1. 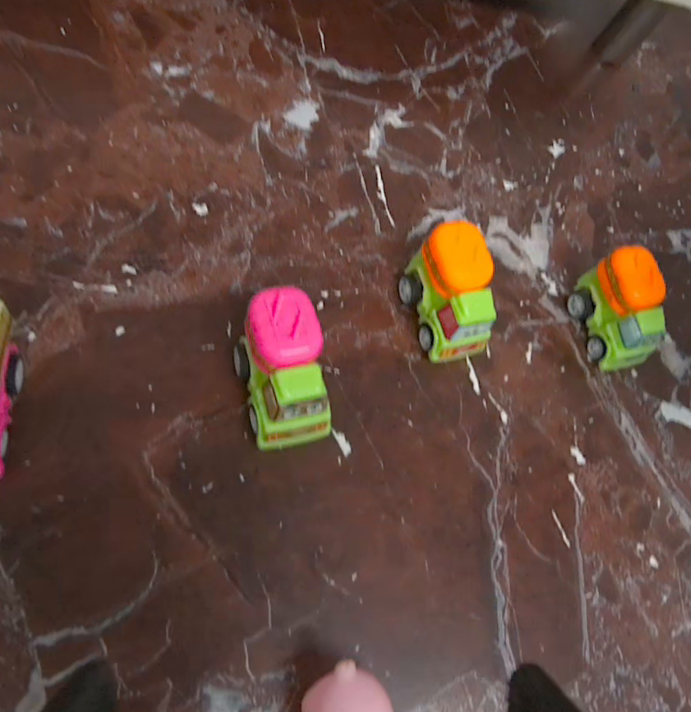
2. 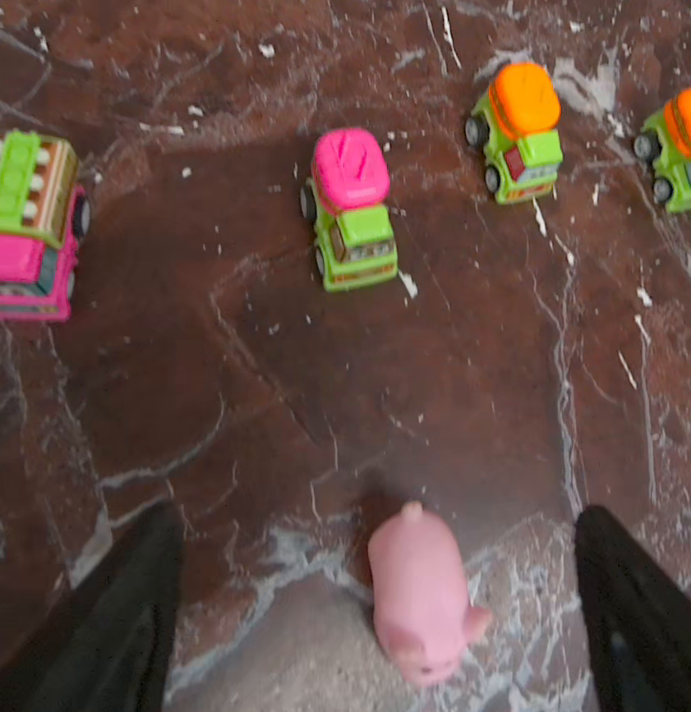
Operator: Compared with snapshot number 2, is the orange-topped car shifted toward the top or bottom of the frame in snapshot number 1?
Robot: Bottom.
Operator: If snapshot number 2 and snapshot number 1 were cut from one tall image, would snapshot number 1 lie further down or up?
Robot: Up.
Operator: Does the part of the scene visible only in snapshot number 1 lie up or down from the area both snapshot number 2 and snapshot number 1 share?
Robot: Up.
